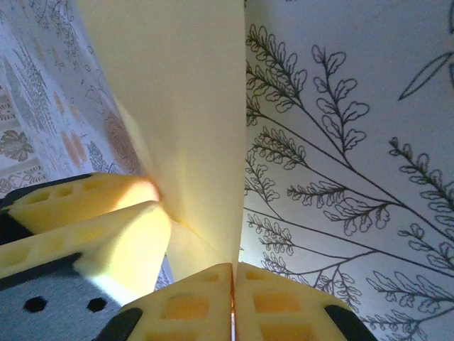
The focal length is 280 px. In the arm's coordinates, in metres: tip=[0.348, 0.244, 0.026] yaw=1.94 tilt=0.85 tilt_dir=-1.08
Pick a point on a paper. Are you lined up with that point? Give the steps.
Paper: pixel (166, 52)
Going straight down, the gripper lands at: (259, 255)
Offset right in the image ≈ -0.041 m
Offset up in the image ≈ 0.065 m
Image right, in the arm's axes = (cos(yaw), sin(yaw)) = (cos(1.94), sin(1.94)) = (-0.361, 0.933)
Image up, in the arm's axes = (-sin(yaw), cos(yaw)) = (-0.933, -0.361)
Move = offset right × image right + offset up × image up = -0.041 × (-0.361, 0.933) + 0.065 × (-0.933, -0.361) = (-0.046, -0.062) m
Goal = tip + move = (0.348, 0.244) + (-0.046, -0.062) = (0.302, 0.182) m
Length of the move = √((-0.046)² + (-0.062)²) = 0.077 m
Lined up (within 0.02 m)? 0.077 ≥ 0.02, so no
